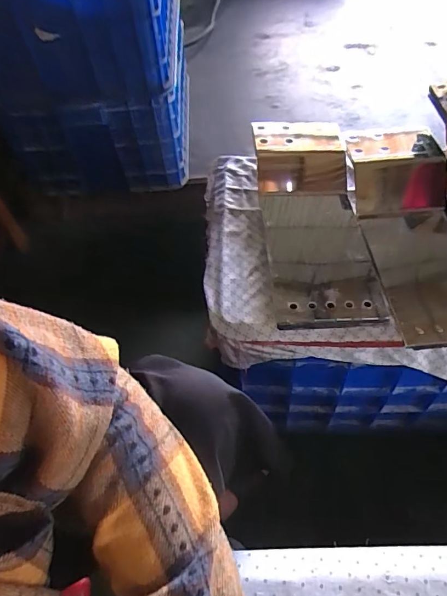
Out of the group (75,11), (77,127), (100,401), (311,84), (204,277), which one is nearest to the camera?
(100,401)

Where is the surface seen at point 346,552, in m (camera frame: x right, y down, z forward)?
(0.129, 0.269, 0.415)

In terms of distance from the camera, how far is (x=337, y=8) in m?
1.845

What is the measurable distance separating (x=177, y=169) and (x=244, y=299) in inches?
25.09

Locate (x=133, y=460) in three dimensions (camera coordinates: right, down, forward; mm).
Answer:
(-63, 115, 291)

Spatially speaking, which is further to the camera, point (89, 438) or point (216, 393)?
point (216, 393)

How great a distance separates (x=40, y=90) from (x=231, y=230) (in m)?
0.564

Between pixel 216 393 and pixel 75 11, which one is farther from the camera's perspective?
pixel 75 11

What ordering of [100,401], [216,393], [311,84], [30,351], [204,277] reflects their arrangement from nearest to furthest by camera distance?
[30,351], [100,401], [216,393], [204,277], [311,84]

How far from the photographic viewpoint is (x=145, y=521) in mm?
278

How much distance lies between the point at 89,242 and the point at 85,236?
18mm

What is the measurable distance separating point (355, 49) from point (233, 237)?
1.255 meters

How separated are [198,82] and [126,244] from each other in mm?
756

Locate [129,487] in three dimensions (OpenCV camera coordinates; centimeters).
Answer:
(-6.4, 13.2, 28.4)

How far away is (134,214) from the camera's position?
1.336 meters

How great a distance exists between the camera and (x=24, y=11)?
34.48 inches

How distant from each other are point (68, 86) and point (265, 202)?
0.512 m

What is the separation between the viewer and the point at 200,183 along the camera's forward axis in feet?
4.011

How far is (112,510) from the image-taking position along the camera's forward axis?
279 mm

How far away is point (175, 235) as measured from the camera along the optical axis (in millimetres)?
1351

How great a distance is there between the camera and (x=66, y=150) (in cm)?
106.3

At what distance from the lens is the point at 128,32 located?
0.888m

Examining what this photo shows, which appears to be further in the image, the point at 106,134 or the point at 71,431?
the point at 106,134
